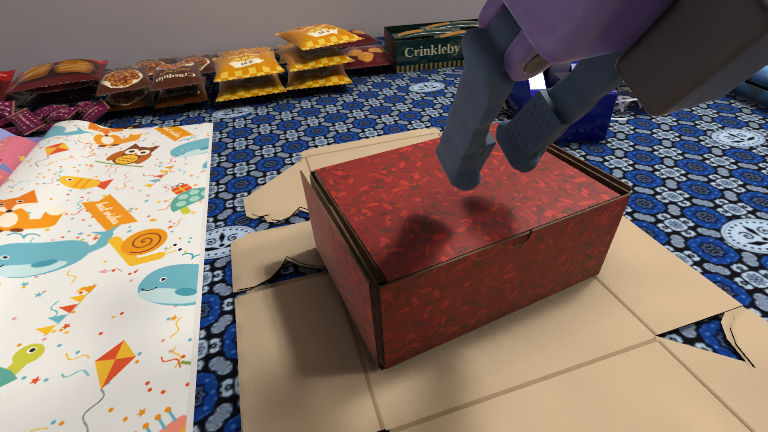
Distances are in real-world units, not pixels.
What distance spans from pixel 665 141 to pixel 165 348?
515 millimetres

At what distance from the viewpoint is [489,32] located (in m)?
0.131

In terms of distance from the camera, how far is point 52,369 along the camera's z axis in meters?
0.243

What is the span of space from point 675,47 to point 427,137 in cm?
37.1

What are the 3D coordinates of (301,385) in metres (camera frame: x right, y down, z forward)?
(-0.046, 0.095, 0.227)

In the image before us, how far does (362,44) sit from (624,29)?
2.437 feet

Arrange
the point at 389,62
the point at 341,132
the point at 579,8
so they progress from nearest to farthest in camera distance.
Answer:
1. the point at 579,8
2. the point at 341,132
3. the point at 389,62

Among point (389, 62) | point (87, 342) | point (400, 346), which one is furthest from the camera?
point (389, 62)

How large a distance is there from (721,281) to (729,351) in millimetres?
63

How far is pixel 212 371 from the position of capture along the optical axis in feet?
0.789

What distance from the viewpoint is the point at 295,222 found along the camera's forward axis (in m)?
0.356

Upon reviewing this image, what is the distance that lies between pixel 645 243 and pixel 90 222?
466mm

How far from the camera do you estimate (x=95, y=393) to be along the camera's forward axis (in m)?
0.231

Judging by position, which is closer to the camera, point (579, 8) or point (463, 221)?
point (579, 8)

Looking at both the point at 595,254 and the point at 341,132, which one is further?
the point at 341,132

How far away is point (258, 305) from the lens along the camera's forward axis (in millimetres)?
276

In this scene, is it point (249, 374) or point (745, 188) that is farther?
point (745, 188)

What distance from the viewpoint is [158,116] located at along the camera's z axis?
571 mm

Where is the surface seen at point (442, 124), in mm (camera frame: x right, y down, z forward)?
(74, -115, 507)

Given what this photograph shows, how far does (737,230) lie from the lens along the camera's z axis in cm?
32.2

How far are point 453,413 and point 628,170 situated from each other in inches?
12.50

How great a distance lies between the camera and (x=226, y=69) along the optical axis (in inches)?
22.86

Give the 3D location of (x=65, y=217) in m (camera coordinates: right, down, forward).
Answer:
(-0.286, 0.001, 0.363)
